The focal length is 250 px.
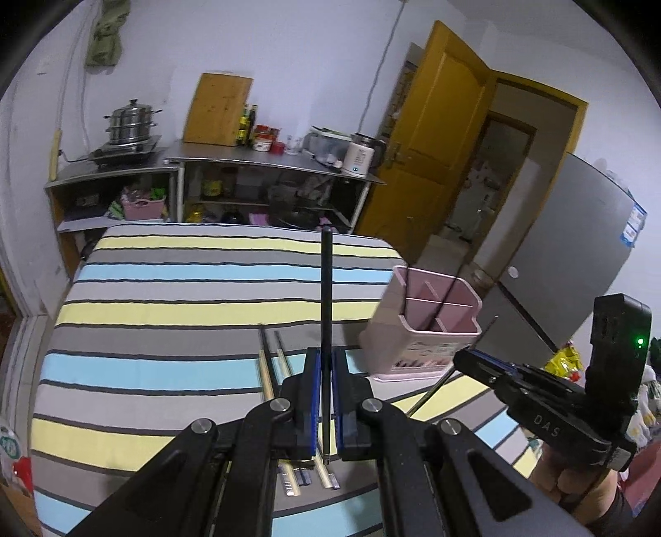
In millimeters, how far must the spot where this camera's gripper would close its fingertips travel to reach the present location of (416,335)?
198

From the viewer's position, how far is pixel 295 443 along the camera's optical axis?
6.8 cm

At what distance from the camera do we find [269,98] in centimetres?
117.3

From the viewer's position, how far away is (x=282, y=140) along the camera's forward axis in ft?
4.574

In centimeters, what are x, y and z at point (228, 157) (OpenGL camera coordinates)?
(-46.0, 60.7, -100.1)

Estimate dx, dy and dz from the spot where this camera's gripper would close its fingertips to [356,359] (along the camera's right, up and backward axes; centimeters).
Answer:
(4.4, -7.3, -24.4)

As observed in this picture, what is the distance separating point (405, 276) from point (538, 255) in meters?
0.986

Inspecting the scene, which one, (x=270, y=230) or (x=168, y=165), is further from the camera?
(x=168, y=165)

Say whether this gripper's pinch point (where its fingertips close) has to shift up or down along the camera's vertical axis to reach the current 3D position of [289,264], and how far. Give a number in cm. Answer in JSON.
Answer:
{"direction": "up", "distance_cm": 8.4}

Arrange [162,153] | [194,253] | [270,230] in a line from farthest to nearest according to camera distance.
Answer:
[162,153] → [270,230] → [194,253]

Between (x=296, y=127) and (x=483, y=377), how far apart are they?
1.665 metres

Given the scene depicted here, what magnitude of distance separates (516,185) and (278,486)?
3258mm

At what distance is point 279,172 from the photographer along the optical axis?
1.463 m

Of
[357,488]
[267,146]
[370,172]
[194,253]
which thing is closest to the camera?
[357,488]

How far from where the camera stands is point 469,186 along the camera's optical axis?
10.192ft

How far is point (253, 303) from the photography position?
397mm

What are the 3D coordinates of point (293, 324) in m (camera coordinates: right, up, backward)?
(-0.053, -0.055, -0.389)

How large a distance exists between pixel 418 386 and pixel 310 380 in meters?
0.328

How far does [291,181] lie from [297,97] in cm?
57.4

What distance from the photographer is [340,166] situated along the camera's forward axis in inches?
51.91

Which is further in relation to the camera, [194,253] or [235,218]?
[235,218]

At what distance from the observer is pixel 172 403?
0.235 m

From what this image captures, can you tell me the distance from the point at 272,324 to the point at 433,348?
238mm

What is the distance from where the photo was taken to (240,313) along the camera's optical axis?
37.5cm

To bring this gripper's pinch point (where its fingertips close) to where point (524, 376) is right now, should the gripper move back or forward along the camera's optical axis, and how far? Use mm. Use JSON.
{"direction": "forward", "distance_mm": 23}

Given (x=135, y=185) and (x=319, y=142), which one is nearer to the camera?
(x=135, y=185)

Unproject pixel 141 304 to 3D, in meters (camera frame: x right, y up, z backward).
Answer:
(-0.290, -0.024, -0.318)
